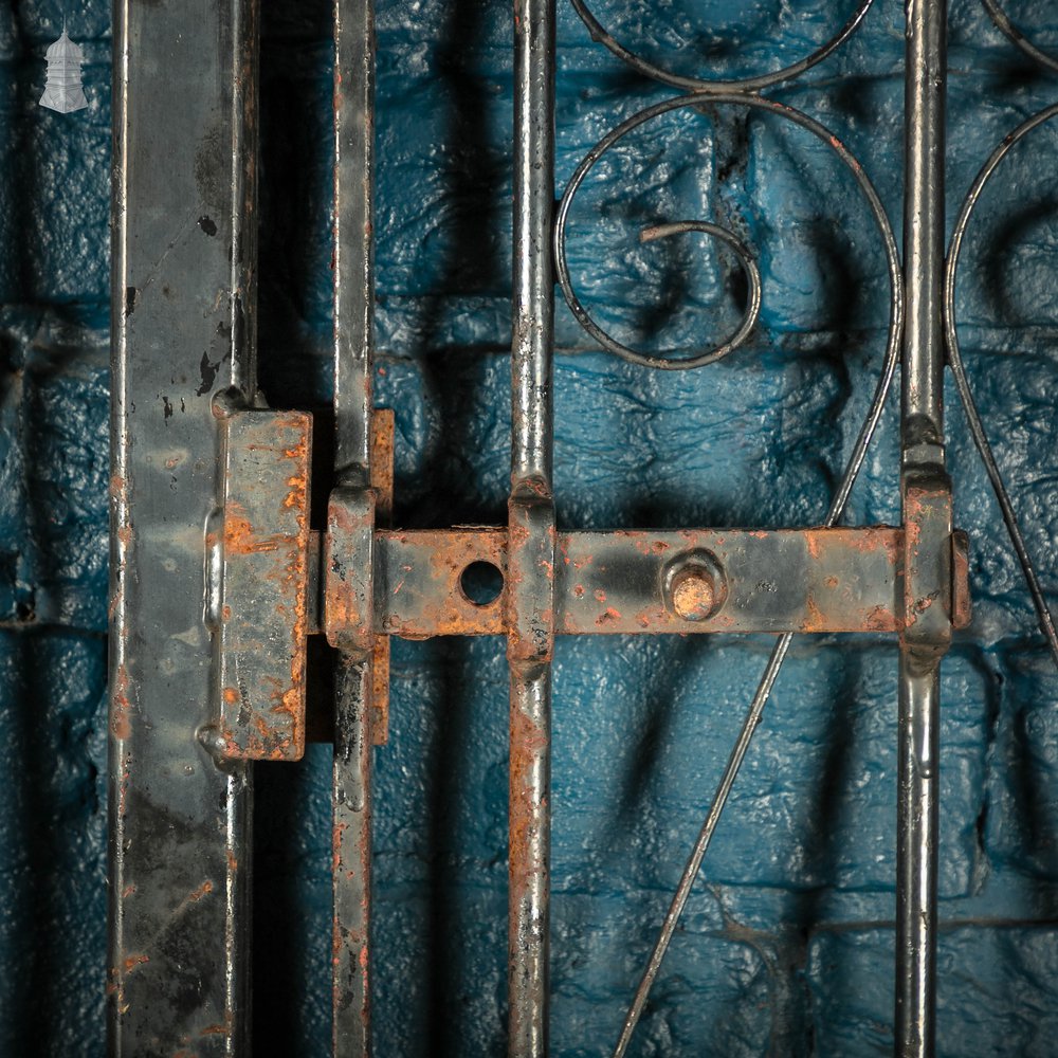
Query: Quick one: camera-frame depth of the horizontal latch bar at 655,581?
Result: Maybe 0.452 m.
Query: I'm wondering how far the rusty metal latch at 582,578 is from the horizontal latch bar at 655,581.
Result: approx 0.021 m
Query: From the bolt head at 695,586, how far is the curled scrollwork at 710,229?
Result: It's about 0.104 m.
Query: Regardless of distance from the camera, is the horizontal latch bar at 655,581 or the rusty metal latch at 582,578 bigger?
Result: Probably the rusty metal latch.
